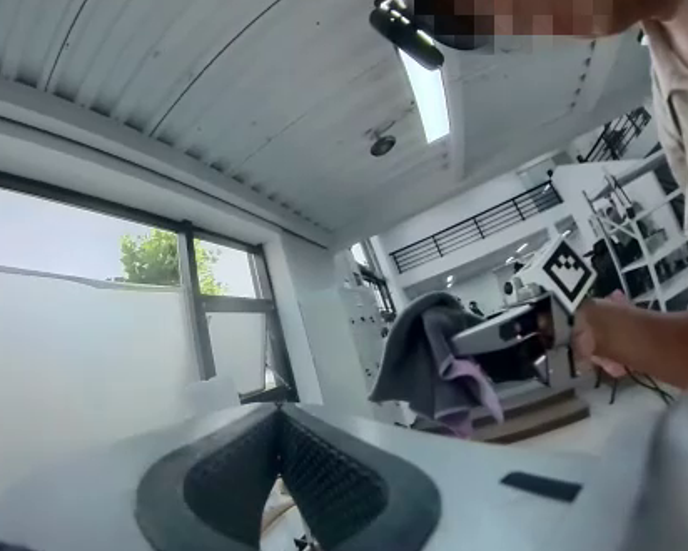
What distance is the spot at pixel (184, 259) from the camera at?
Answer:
1.68 m
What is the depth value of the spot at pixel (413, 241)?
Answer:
6.98 m
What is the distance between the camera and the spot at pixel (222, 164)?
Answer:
1.79 m
